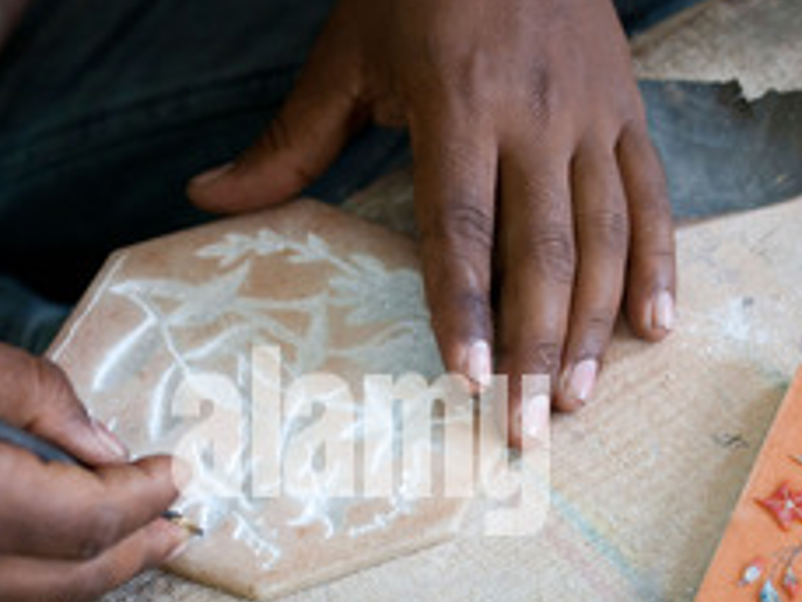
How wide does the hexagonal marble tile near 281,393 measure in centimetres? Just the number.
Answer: 14.1
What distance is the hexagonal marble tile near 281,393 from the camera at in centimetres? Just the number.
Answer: 74.5
